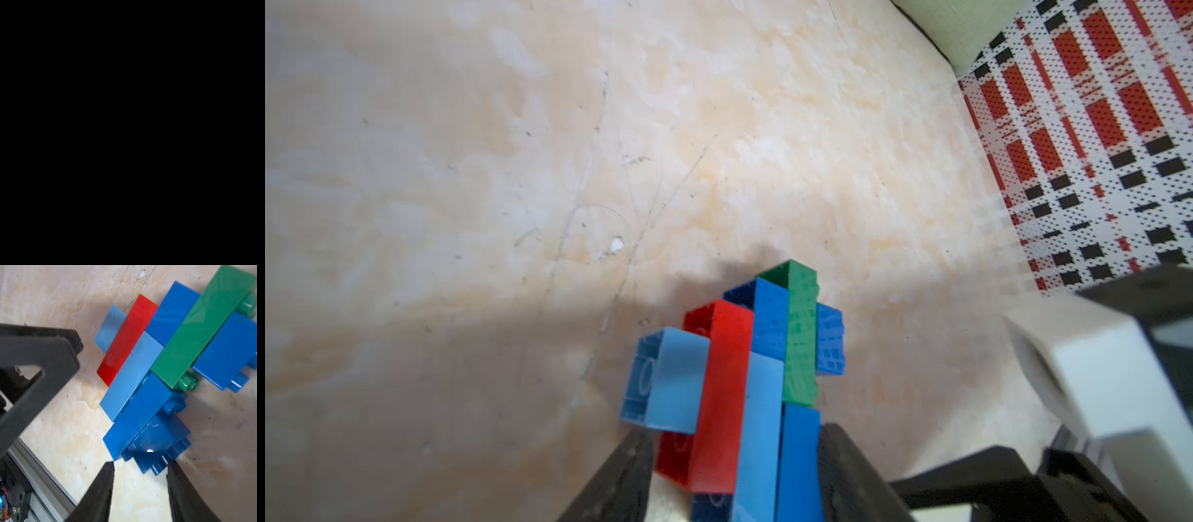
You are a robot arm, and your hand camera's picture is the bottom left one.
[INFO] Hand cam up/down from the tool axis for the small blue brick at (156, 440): up
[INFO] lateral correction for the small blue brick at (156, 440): right
